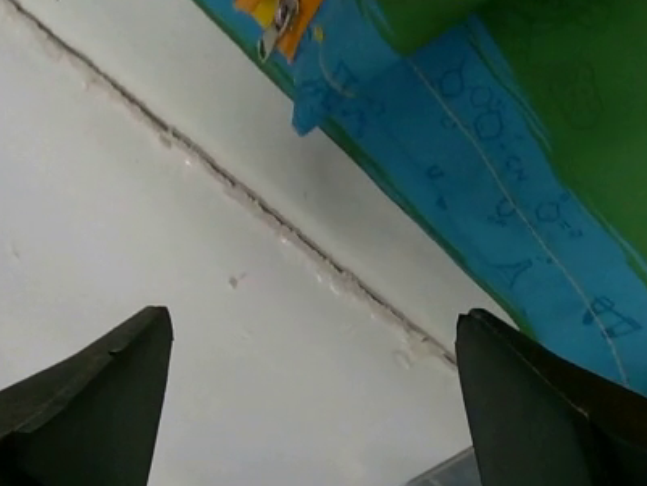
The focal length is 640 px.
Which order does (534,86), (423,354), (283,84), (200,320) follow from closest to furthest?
(534,86) → (283,84) → (423,354) → (200,320)

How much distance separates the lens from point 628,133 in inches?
6.82

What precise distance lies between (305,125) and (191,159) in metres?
0.084

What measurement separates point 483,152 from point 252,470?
0.254 metres

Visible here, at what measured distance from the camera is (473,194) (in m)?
0.207

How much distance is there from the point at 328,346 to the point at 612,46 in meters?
0.167

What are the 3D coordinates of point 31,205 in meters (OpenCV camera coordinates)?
(-0.153, -0.019, 0.330)

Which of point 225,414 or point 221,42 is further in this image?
point 225,414

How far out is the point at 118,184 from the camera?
0.286m

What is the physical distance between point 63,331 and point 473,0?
12.93 inches

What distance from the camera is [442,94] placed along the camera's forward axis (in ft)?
0.637

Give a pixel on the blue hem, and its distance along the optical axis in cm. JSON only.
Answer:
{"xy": [475, 134], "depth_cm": 19.8}

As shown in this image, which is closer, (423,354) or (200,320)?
(423,354)

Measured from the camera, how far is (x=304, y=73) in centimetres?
18.5

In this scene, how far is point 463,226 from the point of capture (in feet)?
0.704

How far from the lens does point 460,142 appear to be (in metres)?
0.201

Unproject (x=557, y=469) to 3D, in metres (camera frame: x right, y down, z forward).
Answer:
(0.033, 0.032, 0.089)

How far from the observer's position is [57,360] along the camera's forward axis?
1.368 feet
